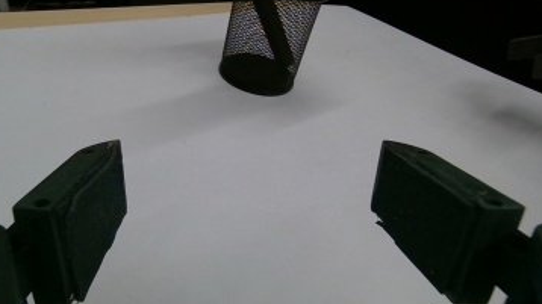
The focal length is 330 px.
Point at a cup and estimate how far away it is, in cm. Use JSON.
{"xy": [276, 2], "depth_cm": 27.2}
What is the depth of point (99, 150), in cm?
9.3
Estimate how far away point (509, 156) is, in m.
0.338
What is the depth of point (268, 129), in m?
0.289
